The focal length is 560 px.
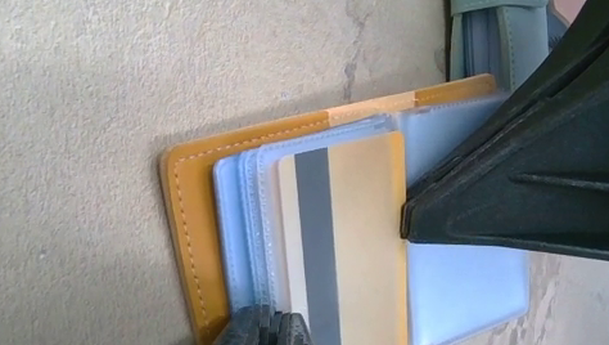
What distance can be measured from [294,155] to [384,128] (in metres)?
0.041

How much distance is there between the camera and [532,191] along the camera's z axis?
0.589 ft

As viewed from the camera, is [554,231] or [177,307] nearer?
[177,307]

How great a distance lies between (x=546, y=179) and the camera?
0.176 metres

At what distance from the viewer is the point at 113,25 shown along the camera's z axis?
0.129 meters

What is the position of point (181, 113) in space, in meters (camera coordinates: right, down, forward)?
(-0.031, -0.015, 0.142)

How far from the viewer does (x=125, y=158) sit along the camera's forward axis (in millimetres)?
129

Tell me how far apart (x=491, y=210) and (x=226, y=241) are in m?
0.090

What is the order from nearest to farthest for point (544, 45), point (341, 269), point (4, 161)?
point (4, 161), point (341, 269), point (544, 45)

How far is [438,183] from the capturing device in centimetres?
18.1

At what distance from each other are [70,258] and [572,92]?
148mm

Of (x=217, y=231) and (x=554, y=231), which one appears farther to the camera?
(x=554, y=231)

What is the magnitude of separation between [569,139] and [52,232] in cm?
14.9

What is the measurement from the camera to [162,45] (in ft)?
0.455

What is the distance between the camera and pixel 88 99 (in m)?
0.123

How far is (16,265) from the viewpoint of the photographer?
0.109 meters

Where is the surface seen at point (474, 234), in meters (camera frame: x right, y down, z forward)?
(0.056, 0.021, 0.183)

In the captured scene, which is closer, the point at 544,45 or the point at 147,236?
the point at 147,236

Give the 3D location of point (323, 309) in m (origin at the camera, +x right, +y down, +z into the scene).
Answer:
(0.005, 0.041, 0.162)

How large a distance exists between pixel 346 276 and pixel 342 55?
3.02 inches

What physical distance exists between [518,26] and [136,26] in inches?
6.95

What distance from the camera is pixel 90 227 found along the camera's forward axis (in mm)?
122

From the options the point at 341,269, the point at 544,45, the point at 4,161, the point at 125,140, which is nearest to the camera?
the point at 4,161
